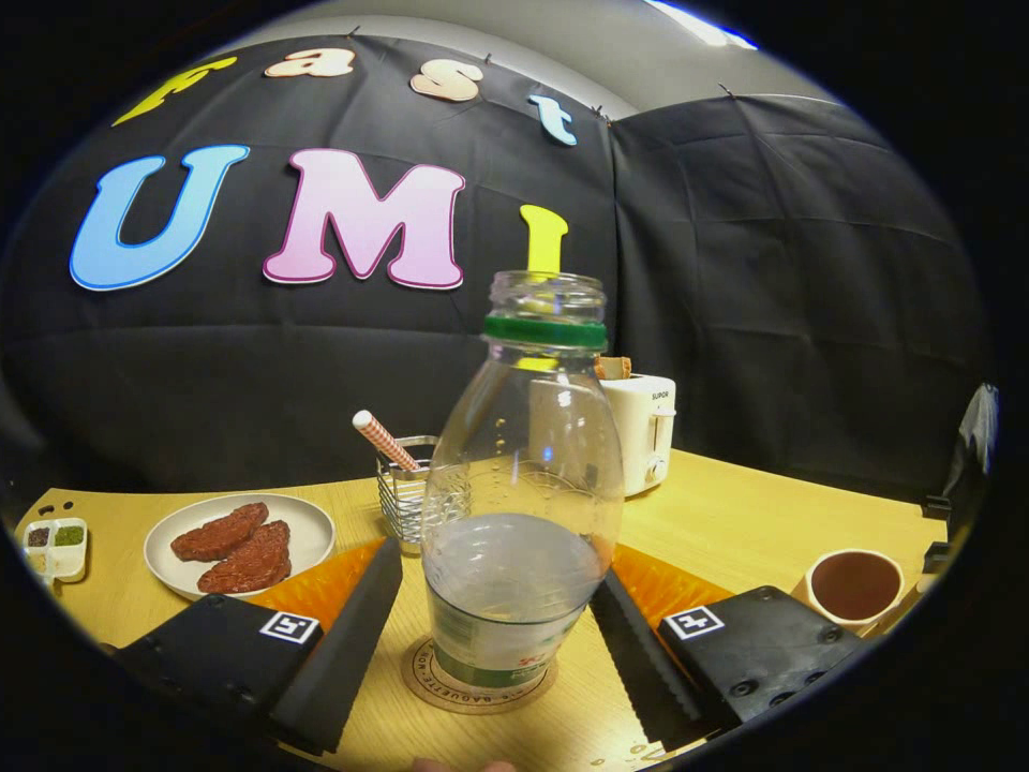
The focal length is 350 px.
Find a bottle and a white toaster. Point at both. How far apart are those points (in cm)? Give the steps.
Bottle: pixel (524, 478), depth ≈ 8.3 cm
White toaster: pixel (643, 392), depth ≈ 37.3 cm
Offset in the image plane ≈ 16.3 cm
Depth offset = 37.3 − 8.3 = 29.0 cm
Straight-line distance = √(offset in the image plane² + depth offset²) = √(16.3² + 29.0²) = 33.3 cm
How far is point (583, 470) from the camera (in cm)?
8.4
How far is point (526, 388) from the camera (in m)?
0.084
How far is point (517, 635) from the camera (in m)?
0.089
